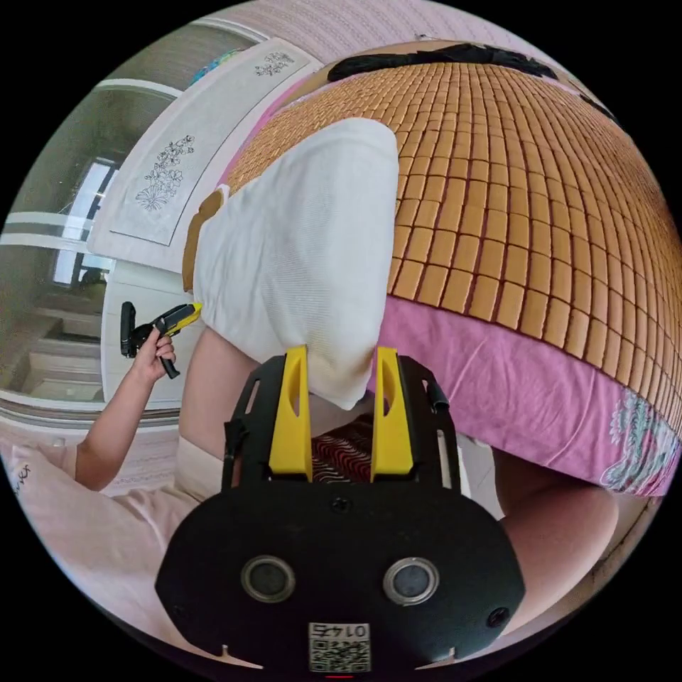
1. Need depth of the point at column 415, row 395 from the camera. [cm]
8.2 centimeters
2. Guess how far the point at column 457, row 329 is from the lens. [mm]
163 millimeters
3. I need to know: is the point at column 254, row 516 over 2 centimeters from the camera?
Yes
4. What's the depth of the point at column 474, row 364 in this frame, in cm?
15.5 centimeters
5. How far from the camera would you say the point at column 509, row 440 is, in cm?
14.3 centimeters
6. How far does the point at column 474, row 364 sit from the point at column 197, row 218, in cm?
95.3 centimeters
